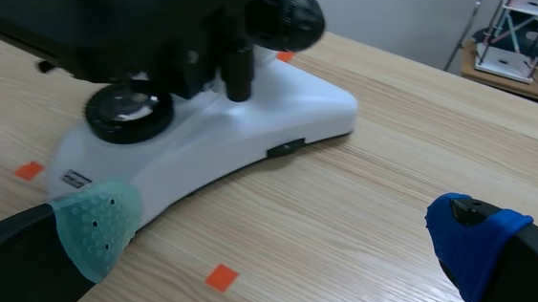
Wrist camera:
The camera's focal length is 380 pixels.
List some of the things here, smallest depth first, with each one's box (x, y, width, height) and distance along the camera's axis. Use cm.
- orange square sticker: [205, 264, 34, 28], 29.6 cm
- white tiered model structure: [48, 49, 309, 177], 31.0 cm
- orange square sticker: [15, 162, 29, 19], 34.2 cm
- orange square sticker: [277, 52, 18, 10], 50.0 cm

